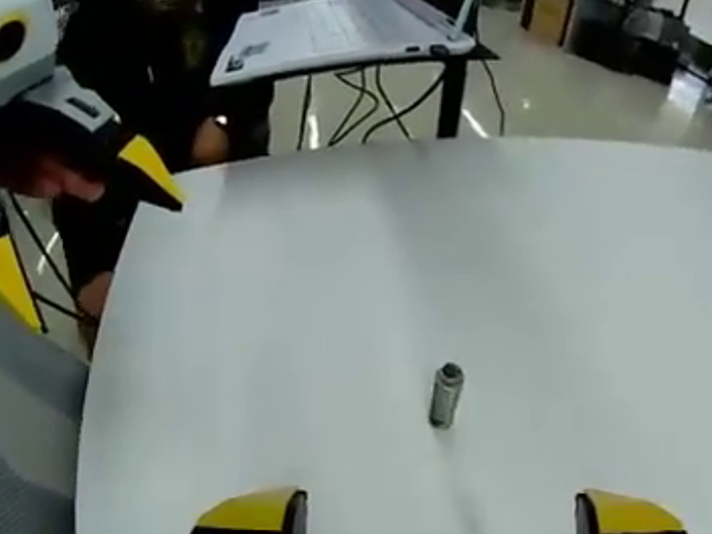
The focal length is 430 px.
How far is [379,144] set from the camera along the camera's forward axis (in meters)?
0.532

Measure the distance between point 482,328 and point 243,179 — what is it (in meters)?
0.321

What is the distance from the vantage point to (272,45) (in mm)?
434

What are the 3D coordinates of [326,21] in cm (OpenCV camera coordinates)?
(-5.0, -31.7, 49.0)

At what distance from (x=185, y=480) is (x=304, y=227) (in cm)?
25.1

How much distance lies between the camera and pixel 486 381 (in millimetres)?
278

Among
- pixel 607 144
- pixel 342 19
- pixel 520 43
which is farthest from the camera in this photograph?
pixel 520 43

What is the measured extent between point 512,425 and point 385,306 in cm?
13.4

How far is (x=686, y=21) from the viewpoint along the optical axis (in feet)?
11.375

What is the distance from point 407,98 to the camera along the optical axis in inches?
100.54

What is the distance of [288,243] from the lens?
0.393m

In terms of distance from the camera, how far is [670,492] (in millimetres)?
199

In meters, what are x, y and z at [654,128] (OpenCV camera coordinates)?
(2.195, -1.142, 2.569)

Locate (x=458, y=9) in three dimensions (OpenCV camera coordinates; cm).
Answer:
(8.9, -26.2, 36.6)

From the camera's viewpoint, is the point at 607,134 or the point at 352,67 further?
the point at 607,134

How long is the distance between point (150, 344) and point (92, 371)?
59 millimetres

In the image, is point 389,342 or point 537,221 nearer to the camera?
point 389,342

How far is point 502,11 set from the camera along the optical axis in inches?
187.06

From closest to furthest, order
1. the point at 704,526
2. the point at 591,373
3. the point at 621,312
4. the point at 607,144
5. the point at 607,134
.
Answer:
1. the point at 704,526
2. the point at 591,373
3. the point at 621,312
4. the point at 607,144
5. the point at 607,134

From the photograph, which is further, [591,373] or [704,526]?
[591,373]

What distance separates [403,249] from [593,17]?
15.875 ft

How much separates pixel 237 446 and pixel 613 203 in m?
0.471

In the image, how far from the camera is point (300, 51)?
40.7 centimetres
